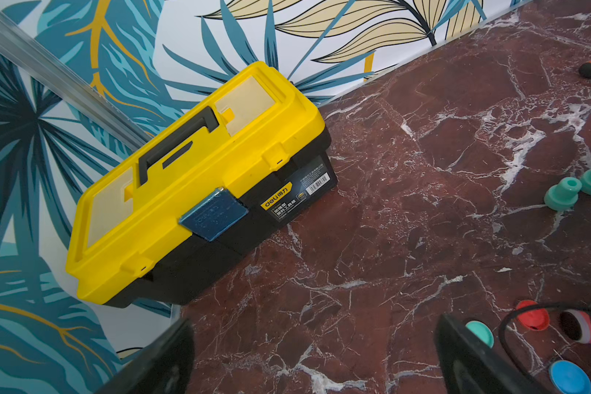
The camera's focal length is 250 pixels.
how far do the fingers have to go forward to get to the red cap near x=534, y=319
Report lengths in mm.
approximately 107 mm
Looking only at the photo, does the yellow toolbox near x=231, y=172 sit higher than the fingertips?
yes
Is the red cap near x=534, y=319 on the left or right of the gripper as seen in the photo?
right
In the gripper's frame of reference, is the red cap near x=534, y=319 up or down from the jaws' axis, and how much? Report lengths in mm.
down 142 mm
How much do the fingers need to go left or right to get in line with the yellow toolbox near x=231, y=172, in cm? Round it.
left 10 cm
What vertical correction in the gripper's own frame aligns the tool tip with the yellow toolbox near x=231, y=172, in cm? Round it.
down 3 cm
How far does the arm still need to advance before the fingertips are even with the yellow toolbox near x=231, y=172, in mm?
approximately 211 mm
